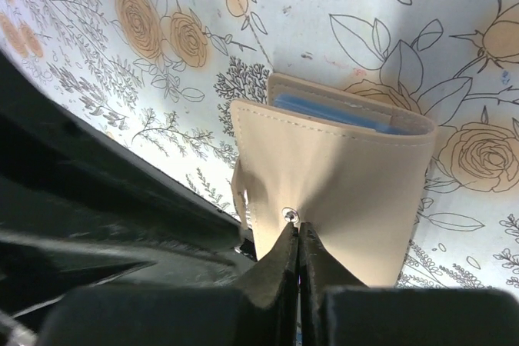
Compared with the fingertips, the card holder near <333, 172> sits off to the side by 0.5 inches right.
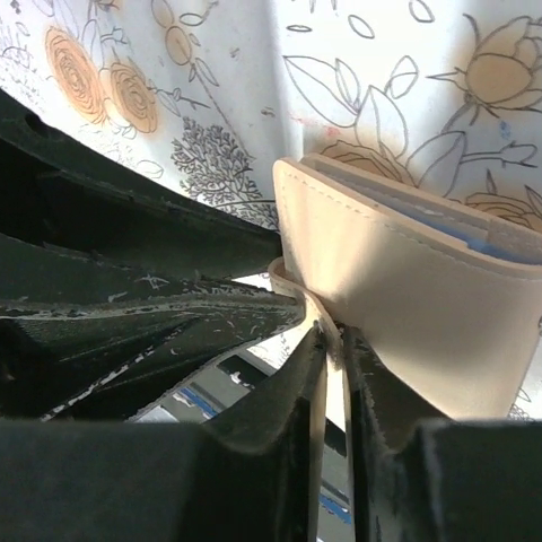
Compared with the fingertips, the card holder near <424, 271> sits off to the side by 0.8 inches right.
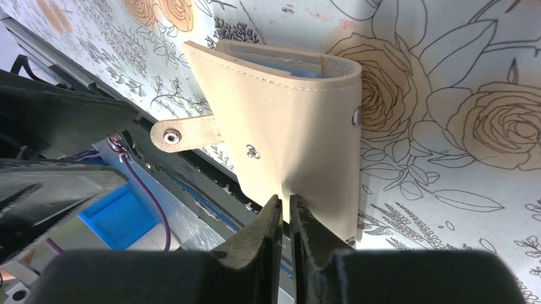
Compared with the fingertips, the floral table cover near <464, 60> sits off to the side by 1.8 inches right.
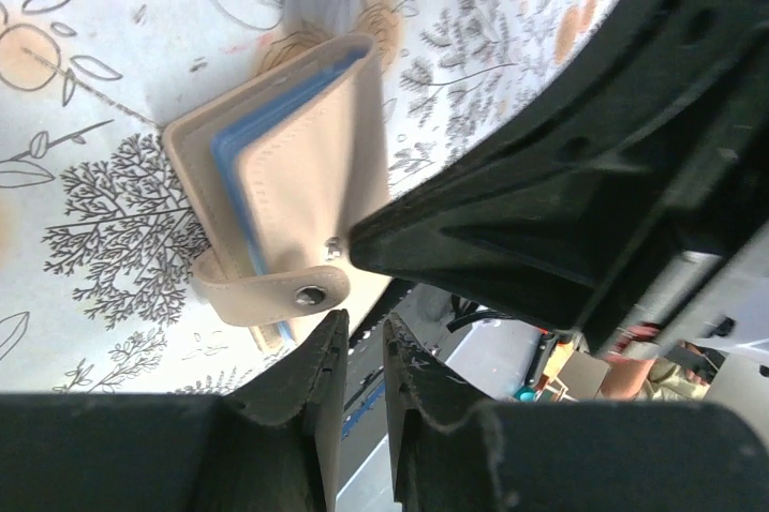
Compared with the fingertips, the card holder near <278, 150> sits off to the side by 0.9 inches left.
